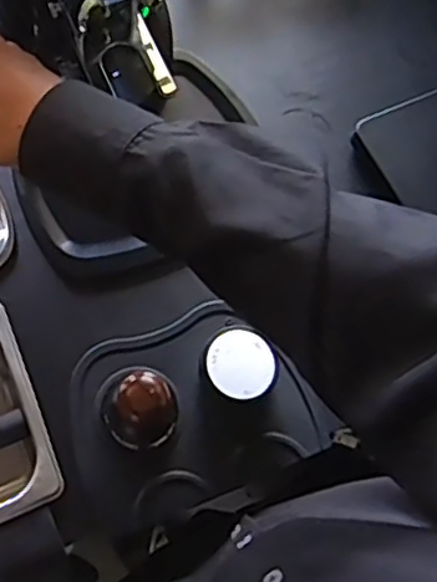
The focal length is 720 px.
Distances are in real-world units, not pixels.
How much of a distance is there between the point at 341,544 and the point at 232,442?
0.770 feet

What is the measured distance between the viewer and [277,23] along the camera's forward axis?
79.4 centimetres

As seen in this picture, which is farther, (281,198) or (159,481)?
(159,481)

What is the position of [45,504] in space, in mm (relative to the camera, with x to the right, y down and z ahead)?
(-140, 168, 596)

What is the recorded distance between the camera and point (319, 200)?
15.43 inches

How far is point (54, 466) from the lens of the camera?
0.61 meters

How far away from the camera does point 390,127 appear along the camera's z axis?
704 mm

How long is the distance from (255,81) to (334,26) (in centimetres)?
12.4

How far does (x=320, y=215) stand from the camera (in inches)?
15.22

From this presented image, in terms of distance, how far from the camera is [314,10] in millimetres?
798

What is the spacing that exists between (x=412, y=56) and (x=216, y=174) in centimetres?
45.0

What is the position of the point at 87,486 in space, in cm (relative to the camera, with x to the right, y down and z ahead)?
(-10.9, 15.8, 61.5)

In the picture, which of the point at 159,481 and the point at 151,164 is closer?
the point at 151,164

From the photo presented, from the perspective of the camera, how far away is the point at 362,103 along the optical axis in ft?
2.42

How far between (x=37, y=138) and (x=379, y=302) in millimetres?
216

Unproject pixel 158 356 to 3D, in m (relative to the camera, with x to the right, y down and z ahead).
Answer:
(-0.054, 0.056, 0.650)

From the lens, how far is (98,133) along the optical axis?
403 mm

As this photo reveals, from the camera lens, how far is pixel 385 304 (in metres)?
0.37

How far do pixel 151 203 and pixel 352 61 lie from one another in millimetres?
449

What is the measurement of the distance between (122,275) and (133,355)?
0.240ft
